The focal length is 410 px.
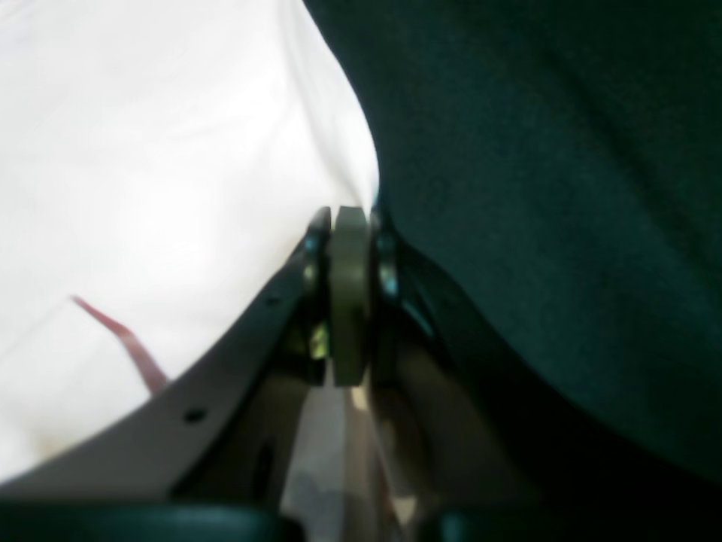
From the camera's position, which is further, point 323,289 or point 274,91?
point 274,91

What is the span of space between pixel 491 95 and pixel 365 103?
0.135 feet

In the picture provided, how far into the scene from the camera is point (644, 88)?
13.2 centimetres

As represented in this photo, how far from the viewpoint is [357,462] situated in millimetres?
117

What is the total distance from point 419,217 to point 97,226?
10.9 centimetres

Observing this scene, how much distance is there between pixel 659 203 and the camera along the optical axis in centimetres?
13.0

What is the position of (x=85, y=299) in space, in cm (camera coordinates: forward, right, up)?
(13.9, -9.4, -1.0)

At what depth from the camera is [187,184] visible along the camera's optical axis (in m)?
0.139

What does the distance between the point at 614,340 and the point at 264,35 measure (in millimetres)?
152

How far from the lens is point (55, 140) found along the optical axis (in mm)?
142

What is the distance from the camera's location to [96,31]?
14.2 cm

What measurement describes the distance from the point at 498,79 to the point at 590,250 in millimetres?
63

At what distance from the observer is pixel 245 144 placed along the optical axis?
0.136 metres

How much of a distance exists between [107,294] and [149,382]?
3.3 centimetres

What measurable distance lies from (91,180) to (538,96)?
0.152 meters

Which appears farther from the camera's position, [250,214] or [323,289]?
[250,214]

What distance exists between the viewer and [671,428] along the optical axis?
0.420 ft

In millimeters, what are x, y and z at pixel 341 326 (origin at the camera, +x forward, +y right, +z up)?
(97, -5, -13)

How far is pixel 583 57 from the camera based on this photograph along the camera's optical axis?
0.133 m

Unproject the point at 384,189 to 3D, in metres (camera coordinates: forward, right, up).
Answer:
(0.134, 0.008, 0.026)

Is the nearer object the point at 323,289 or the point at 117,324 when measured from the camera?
the point at 323,289
